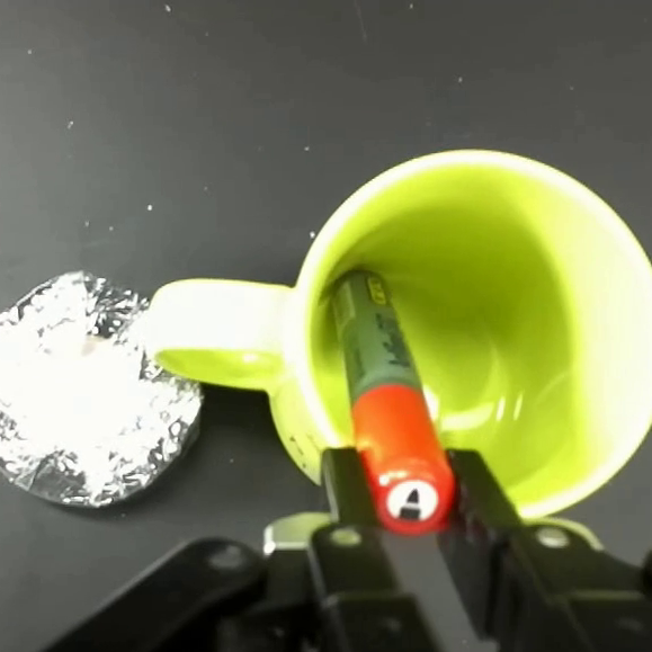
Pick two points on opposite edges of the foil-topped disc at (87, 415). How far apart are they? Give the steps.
True size ≈ 7.1 cm
Endpoints: (19, 299), (135, 495)
Size in the image = √((135 − 19)² + (495 − 299)²) = 228 px
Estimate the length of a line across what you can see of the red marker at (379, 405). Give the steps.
True size ≈ 1.7 cm
Endpoints: (352, 415), (423, 391)
Size in the image = √((423 − 352)² + (415 − 391)²) = 75 px
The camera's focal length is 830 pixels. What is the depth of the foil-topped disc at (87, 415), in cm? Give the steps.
Depth = focal length × true size ÷ size in the image = 830 × 7.1 ÷ 228 = 25.8 cm
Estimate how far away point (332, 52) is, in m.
0.292
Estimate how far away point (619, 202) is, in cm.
29.4
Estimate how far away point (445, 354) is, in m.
0.269
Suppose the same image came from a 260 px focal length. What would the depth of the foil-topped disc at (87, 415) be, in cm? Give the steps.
Depth = focal length × true size ÷ size in the image = 260 × 7.1 ÷ 228 = 8.1 cm
